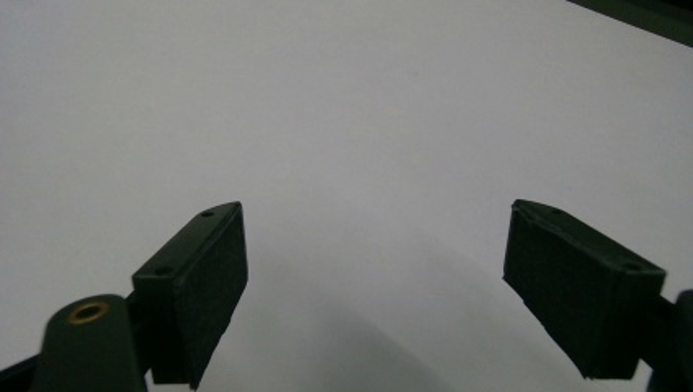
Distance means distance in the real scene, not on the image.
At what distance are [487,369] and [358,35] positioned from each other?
236mm

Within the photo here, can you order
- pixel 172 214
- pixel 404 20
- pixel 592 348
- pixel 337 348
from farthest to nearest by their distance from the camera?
pixel 404 20
pixel 172 214
pixel 337 348
pixel 592 348

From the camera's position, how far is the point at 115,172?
15.9 cm

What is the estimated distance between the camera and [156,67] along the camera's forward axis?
209 mm

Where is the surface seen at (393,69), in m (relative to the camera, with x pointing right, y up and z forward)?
(0.033, 0.087, 0.245)

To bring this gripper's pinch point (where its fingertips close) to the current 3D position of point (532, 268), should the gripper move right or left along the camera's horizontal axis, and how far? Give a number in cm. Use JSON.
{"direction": "right", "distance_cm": 3.6}

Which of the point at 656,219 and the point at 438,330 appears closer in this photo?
the point at 438,330

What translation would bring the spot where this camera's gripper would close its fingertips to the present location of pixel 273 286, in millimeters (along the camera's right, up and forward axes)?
(-37, -29, 25)

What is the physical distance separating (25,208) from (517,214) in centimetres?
18.0

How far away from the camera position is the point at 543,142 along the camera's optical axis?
0.218m

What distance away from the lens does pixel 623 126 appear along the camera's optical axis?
0.794 feet

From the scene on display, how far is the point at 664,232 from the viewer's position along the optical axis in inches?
7.26

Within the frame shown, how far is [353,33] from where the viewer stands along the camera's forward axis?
0.880ft

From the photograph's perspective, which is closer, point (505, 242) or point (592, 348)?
point (592, 348)

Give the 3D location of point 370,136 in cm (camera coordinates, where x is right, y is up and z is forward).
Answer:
(1.4, 3.3, 19.8)

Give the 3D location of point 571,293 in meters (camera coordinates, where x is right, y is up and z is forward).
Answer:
(0.047, -0.020, 0.074)

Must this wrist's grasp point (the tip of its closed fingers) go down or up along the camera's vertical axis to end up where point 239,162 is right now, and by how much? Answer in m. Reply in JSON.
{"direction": "up", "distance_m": 0.023}

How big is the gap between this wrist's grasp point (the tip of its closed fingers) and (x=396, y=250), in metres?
0.048

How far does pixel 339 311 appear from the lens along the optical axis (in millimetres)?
135

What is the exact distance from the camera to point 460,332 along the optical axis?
136 mm

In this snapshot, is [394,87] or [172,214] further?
[394,87]

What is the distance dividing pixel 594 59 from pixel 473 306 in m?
0.275

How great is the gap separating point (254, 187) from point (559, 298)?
128mm

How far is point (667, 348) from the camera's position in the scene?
62 millimetres

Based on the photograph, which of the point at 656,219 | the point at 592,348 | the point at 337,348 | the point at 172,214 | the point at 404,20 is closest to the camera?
the point at 592,348

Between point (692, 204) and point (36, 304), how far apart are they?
314 mm

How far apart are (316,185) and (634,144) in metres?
0.213
